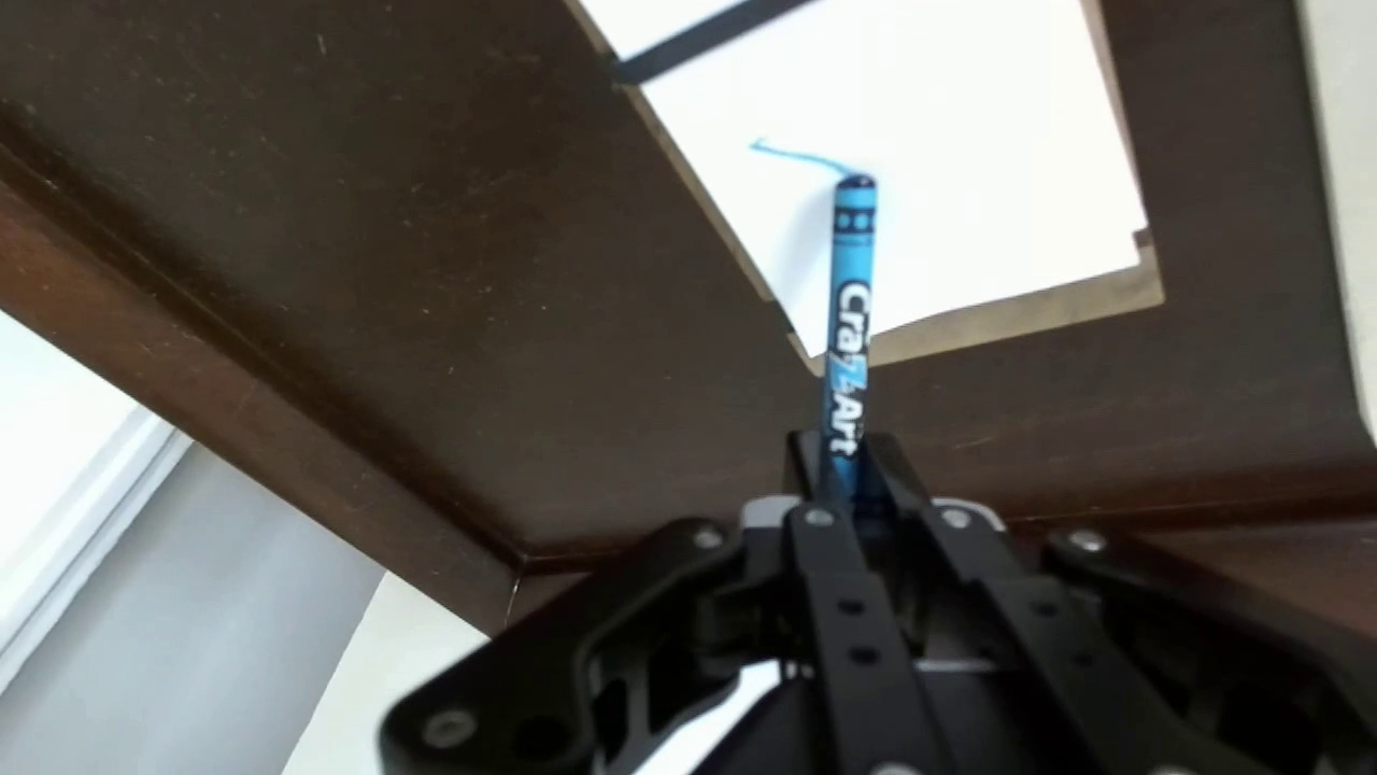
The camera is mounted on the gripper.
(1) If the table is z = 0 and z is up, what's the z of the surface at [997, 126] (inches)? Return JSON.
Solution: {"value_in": 0.9}
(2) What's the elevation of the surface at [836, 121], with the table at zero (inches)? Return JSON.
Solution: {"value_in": 0.9}
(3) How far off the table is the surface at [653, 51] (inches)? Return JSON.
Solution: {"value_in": 0.9}
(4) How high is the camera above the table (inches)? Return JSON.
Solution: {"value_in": 6.1}
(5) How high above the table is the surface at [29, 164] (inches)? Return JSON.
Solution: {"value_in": 0.0}
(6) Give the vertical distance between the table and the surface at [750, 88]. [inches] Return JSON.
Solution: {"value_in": 0.9}
